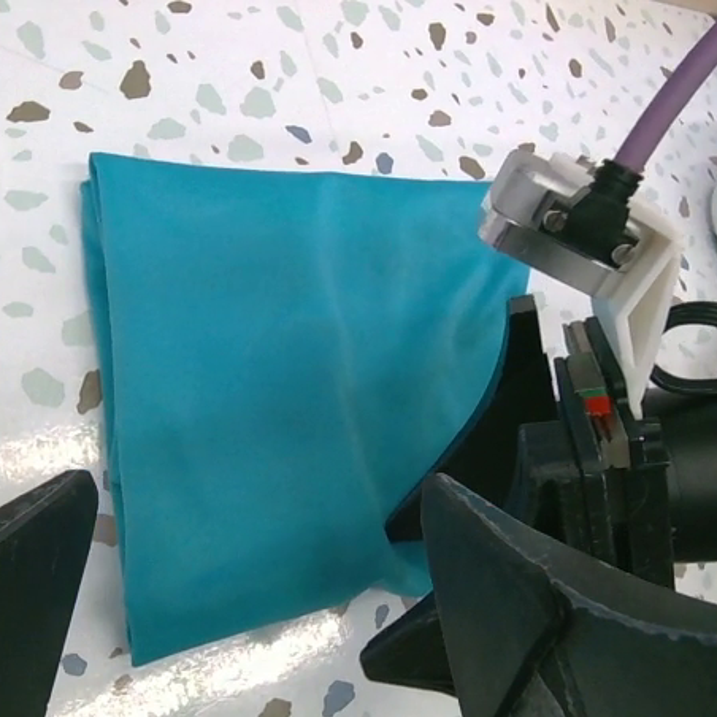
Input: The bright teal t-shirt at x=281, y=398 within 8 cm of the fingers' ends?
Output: No.
